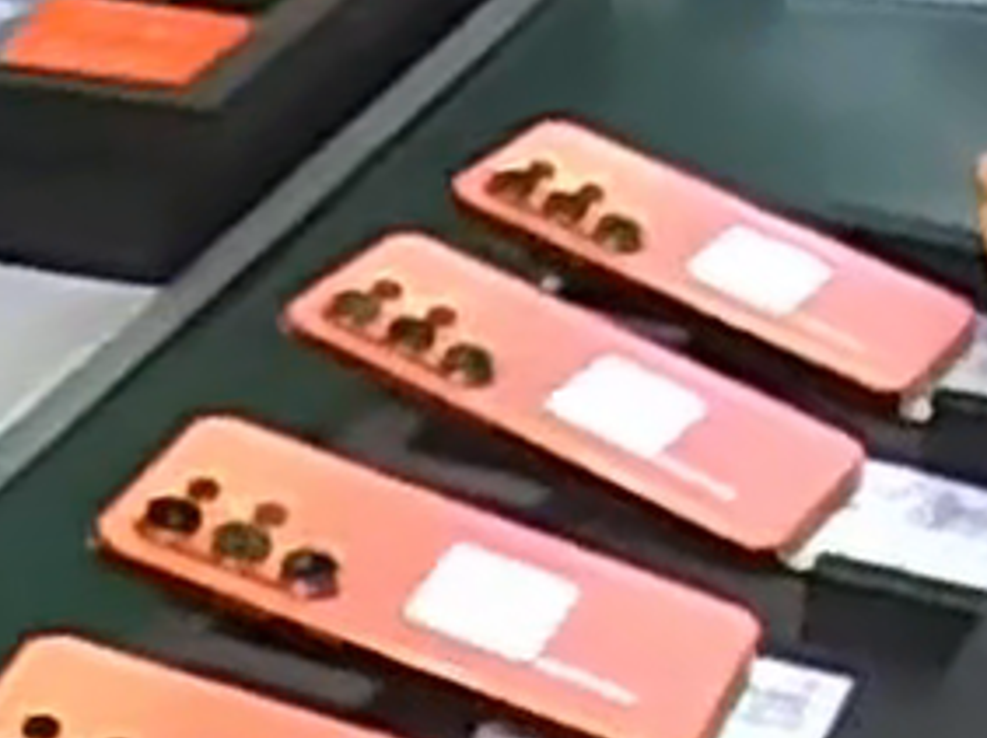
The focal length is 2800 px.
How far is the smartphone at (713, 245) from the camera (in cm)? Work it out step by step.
Edges: (489, 154), (957, 362)
Actual span parallel to the image plane ≈ 16.8 cm
Span in pixels = √((957 - 489)² + (362 - 154)²) = 512 px
Distance = focal length · actual span / span in pixels = 2800 · 16.8 / 512 = 91.9 cm
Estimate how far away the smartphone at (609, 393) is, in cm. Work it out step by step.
Edges: (330, 272), (833, 511)
Actual span parallel to the image plane ≈ 16.7 cm
Span in pixels = √((833 - 330)² + (511 - 272)²) = 557 px
Distance = focal length · actual span / span in pixels = 2800 · 16.7 / 557 = 83.9 cm
